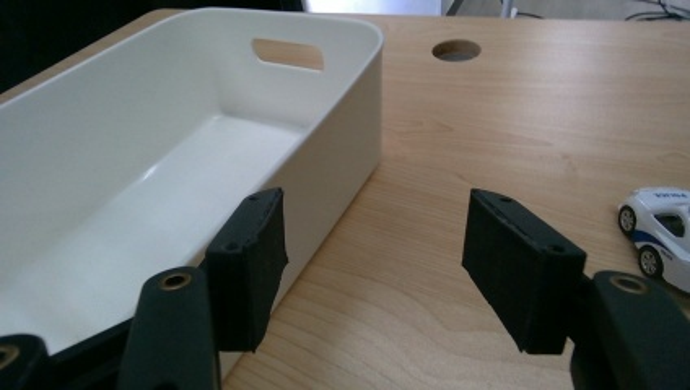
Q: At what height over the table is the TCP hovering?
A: 96 millimeters
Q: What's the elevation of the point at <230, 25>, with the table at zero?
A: 83 millimeters
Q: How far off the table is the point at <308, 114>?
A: 16 millimeters
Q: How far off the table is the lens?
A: 185 millimeters
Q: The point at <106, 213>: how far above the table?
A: 0 millimeters
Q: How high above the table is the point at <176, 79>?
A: 52 millimeters
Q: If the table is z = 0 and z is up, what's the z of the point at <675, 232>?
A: 25 millimeters
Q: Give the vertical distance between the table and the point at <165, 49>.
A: 76 millimeters
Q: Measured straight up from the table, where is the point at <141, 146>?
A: 24 millimeters
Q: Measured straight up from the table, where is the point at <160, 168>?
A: 0 millimeters
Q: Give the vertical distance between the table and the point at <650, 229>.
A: 20 millimeters
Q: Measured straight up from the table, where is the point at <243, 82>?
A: 35 millimeters
